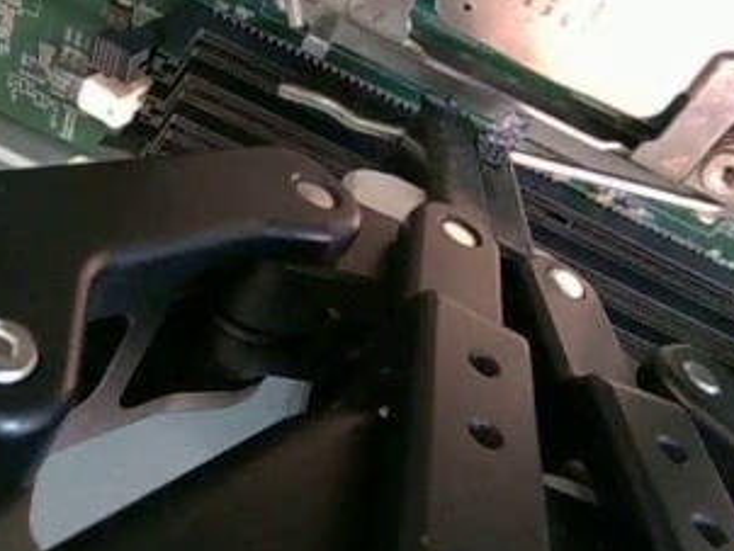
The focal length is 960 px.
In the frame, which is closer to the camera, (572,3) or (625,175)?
(572,3)

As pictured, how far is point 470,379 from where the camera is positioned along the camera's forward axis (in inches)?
3.54

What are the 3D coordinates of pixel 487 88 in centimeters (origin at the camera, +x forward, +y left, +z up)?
(14.9, -1.9, 2.9)

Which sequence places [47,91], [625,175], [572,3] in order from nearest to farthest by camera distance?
1. [572,3]
2. [625,175]
3. [47,91]

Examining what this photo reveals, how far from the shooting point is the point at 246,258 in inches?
4.11

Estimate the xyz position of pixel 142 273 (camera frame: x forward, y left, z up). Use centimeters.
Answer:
(9.3, 2.2, 0.0)

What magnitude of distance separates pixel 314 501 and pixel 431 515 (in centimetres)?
1.2

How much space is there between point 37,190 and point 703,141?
99 mm

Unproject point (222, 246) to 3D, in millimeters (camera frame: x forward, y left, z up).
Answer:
(100, 15, 3)

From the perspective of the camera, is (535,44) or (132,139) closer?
(535,44)

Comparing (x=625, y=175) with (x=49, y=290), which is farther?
(x=625, y=175)

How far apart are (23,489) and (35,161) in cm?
12.8

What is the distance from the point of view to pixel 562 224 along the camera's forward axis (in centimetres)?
16.7

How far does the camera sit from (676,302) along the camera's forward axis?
17.5 centimetres

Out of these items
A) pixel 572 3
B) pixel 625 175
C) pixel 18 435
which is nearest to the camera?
pixel 18 435

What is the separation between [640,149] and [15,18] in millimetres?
112

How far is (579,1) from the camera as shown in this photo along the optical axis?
5.22 inches

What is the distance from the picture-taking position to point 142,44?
150mm

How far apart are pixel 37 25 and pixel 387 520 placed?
0.132 metres

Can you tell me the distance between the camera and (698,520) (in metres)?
0.086

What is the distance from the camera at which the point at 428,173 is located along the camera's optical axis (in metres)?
0.136

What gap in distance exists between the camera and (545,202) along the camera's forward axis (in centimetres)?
16.3
